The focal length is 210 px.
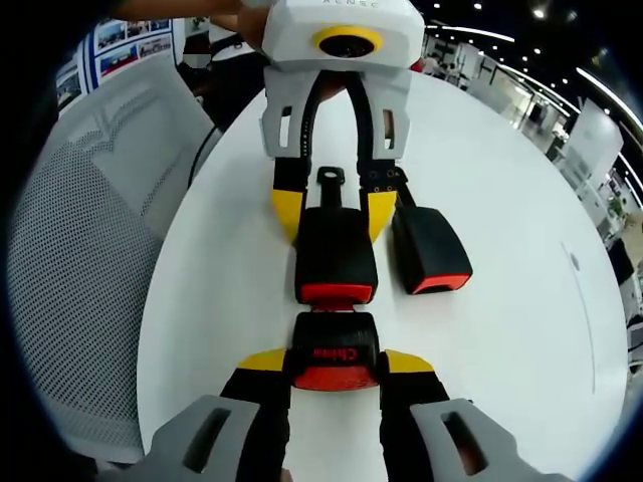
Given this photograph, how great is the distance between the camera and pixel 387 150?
0.439 ft

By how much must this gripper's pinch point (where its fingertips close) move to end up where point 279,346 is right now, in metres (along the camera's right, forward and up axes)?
(-0.036, 0.003, -0.004)

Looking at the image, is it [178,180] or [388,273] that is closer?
[388,273]

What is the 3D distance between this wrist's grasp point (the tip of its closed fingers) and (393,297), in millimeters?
58

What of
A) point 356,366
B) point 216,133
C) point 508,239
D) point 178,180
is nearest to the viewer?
point 356,366

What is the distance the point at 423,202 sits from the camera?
0.698ft

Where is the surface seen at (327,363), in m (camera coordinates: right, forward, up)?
(0.000, 0.099, -0.059)

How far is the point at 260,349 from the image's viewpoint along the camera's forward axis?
12.6 cm

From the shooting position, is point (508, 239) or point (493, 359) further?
point (508, 239)

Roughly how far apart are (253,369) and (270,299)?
70 mm

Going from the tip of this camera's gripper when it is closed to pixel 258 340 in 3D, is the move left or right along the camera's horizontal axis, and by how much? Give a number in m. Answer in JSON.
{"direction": "left", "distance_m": 0.051}

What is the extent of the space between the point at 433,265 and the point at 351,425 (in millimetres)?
122

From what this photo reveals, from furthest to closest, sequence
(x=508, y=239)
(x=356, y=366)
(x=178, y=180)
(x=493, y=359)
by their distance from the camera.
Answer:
(x=178, y=180) > (x=508, y=239) > (x=493, y=359) > (x=356, y=366)

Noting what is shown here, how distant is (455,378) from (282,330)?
134mm

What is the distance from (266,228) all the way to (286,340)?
0.320 feet

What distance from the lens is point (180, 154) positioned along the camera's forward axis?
0.726 ft

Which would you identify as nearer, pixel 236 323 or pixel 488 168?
pixel 236 323

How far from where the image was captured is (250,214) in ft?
0.623

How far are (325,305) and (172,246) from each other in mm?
156

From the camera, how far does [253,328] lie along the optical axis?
0.134m

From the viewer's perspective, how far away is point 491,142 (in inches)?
15.06

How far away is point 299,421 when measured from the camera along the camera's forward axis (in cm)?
10.1

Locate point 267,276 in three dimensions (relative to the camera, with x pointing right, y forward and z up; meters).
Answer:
(-0.046, 0.157, -0.021)

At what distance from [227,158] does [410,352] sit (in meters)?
0.296

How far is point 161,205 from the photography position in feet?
0.647

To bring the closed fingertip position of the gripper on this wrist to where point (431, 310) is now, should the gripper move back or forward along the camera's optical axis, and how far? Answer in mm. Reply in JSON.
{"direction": "forward", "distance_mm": 21}

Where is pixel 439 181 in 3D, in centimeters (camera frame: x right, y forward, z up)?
(14.4, 23.9, 8.7)
